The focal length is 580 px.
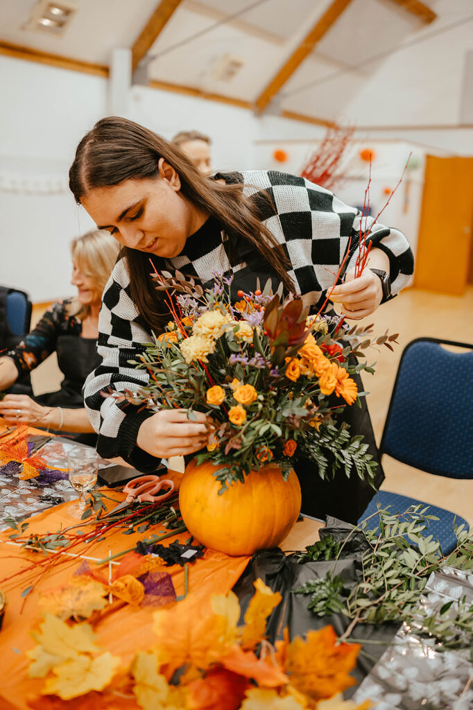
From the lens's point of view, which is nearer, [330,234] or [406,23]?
[330,234]

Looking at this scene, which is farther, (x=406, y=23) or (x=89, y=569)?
(x=406, y=23)

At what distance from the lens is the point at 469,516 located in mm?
2545

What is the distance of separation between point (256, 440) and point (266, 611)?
0.78 feet

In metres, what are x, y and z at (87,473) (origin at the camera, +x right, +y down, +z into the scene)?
(-0.30, 0.24, 1.16)

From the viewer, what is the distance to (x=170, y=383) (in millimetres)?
887

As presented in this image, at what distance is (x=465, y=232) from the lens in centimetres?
899

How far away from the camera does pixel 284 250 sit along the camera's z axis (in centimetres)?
126

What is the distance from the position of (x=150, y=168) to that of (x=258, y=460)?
0.59 meters

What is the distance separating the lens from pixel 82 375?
225 cm

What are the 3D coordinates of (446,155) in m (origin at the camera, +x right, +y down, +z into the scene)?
(3.35, -3.17, 9.30)

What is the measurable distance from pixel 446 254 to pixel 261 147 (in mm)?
3412

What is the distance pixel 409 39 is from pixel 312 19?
1.36m

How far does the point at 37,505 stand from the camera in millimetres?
1174

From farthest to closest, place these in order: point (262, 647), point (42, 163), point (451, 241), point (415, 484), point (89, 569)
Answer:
1. point (451, 241)
2. point (42, 163)
3. point (415, 484)
4. point (89, 569)
5. point (262, 647)

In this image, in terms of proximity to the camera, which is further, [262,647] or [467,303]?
[467,303]

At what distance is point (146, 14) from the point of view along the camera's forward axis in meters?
6.48

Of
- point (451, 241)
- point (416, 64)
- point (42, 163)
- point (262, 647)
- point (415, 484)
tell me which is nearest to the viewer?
point (262, 647)

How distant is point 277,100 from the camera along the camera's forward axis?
9156 mm

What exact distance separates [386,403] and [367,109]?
19.3 ft

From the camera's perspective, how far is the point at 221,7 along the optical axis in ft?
22.2

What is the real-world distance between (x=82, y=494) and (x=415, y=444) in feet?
3.44

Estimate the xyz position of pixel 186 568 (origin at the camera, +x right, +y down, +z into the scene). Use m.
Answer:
(-0.08, 0.33, 0.91)
